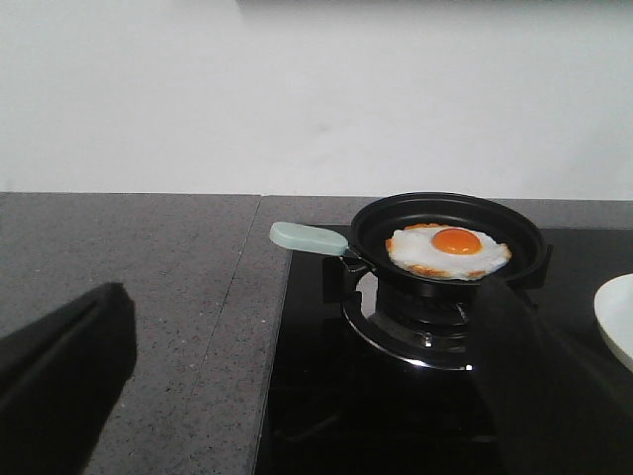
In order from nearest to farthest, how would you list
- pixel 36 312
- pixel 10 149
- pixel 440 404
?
1. pixel 440 404
2. pixel 36 312
3. pixel 10 149

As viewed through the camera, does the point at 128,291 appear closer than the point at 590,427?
No

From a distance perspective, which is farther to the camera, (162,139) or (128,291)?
(162,139)

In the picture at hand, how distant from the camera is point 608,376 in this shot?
7.0 centimetres

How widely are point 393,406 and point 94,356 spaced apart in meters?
0.322

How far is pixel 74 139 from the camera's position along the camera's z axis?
0.701 metres

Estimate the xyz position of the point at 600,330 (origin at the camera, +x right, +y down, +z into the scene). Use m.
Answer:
(0.241, 0.097, 0.417)

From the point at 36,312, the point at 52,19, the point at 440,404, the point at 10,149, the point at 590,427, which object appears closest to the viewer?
the point at 590,427

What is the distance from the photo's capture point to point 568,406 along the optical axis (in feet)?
0.240

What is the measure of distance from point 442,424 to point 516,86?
0.467m

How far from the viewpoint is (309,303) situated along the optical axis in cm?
48.4

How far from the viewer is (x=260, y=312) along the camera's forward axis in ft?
1.567

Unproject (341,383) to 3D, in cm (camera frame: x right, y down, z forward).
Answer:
(1.9, 13.4, 38.8)

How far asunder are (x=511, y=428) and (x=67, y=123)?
0.736 meters

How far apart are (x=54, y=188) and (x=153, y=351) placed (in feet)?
1.418

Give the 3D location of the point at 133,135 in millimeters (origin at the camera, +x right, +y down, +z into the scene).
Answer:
(-263, -115, 695)

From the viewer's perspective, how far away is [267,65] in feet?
2.113

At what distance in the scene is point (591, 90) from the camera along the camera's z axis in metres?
0.643

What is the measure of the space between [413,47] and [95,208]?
48.9 cm

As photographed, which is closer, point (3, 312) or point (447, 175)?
point (3, 312)

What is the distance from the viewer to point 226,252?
57.9 centimetres

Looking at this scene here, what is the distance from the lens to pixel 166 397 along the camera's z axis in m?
0.381

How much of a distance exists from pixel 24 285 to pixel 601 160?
2.450 feet
